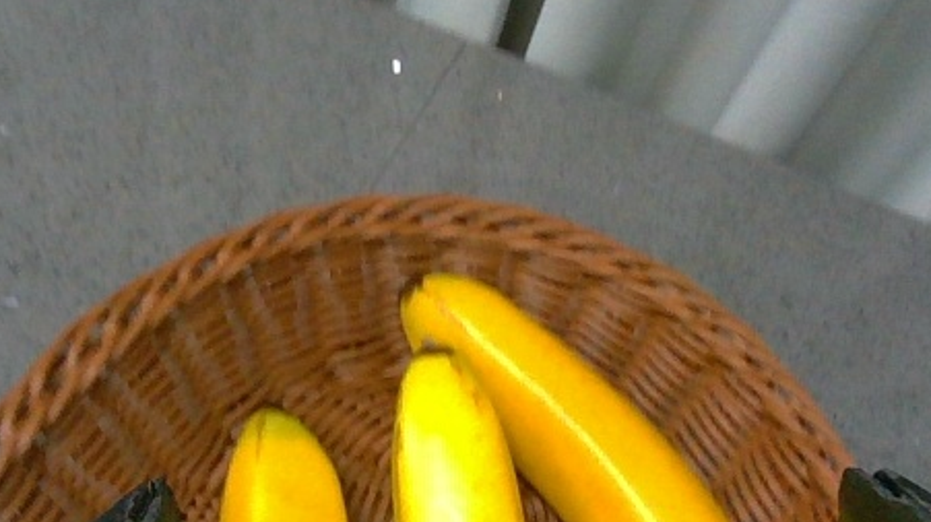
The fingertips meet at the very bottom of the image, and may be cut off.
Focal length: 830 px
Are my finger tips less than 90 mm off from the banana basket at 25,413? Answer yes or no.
no

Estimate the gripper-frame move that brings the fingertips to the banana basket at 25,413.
112 mm to the left, 60 mm down and 98 mm forward

